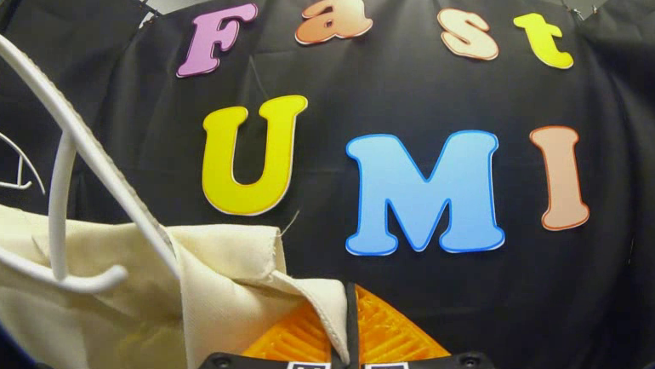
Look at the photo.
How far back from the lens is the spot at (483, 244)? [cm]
About 49.5 cm from the camera.
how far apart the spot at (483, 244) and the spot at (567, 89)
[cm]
Roughly 57.1 cm.
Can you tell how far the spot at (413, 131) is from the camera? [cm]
The depth is 56.2 cm.
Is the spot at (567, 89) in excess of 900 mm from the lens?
no
